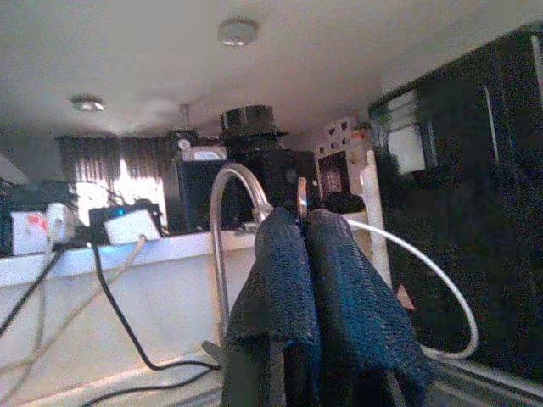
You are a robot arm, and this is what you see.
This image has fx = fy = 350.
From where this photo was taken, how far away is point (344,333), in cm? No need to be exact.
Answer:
Approx. 6 centimeters
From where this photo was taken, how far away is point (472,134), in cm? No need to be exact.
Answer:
Approx. 48 centimeters
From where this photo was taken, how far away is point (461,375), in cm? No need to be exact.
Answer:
Approx. 50 centimeters
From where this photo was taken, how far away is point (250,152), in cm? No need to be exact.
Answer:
Approx. 78 centimeters
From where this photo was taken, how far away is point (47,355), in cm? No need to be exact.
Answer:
Approx. 48 centimeters
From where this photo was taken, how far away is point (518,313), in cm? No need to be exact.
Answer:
Approx. 45 centimeters
